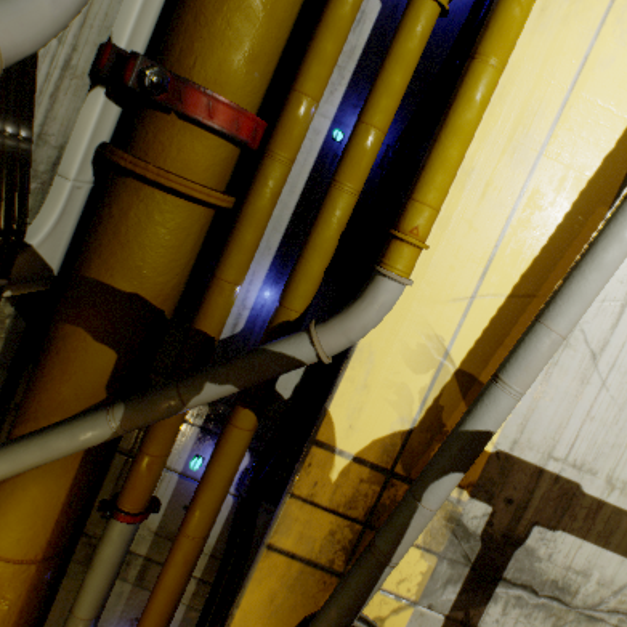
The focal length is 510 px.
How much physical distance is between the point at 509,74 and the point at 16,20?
2.93 meters

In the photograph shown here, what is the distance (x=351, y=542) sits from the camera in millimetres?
4206

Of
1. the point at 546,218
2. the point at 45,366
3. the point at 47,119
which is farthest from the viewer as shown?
the point at 45,366

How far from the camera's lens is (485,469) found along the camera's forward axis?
3972mm

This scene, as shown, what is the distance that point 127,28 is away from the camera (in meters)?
3.49

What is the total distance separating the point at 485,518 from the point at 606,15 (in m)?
3.93

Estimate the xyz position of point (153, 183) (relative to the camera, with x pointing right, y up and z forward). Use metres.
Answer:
(-1.05, 0.89, 3.66)

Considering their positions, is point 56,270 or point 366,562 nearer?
point 366,562

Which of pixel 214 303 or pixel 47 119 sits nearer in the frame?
pixel 47 119

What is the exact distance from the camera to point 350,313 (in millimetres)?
3514

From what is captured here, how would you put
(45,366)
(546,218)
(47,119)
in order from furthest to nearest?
(45,366), (546,218), (47,119)

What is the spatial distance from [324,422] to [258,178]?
192 cm

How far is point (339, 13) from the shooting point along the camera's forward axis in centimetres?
359

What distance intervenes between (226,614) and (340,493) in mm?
1744

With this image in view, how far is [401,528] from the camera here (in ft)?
11.9

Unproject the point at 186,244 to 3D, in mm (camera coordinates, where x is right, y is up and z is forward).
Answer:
(-886, 515, 3914)

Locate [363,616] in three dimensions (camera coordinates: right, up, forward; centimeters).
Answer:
(44, -243, 427)

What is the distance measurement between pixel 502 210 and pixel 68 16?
9.32ft

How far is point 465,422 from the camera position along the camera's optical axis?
11.4 ft

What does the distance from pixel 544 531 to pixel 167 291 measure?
3493mm

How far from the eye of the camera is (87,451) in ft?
13.7

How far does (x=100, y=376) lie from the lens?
3.99 metres

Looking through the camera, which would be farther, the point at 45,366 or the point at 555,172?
the point at 45,366
